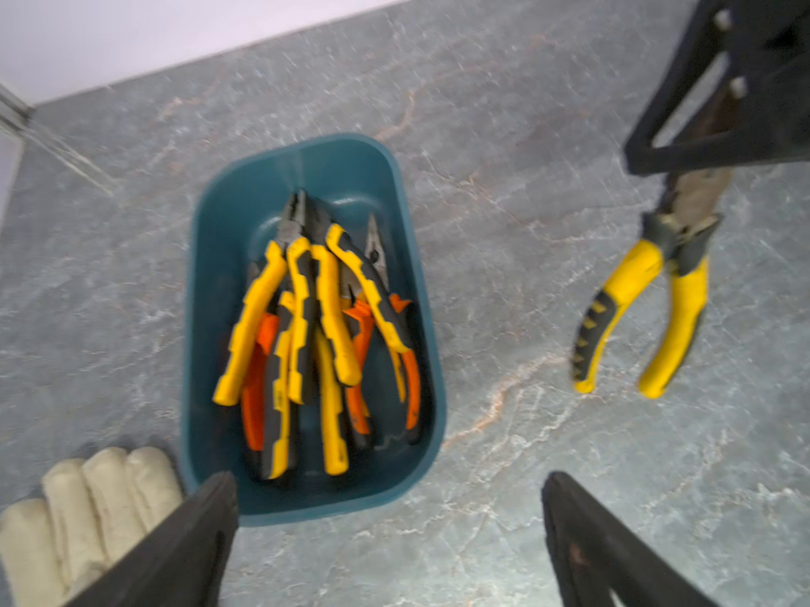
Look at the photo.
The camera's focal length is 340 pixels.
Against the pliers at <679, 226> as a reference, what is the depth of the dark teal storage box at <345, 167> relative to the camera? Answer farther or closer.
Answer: farther
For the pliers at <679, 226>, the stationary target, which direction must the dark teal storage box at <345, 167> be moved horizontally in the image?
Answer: right
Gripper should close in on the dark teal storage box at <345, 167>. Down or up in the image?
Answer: up
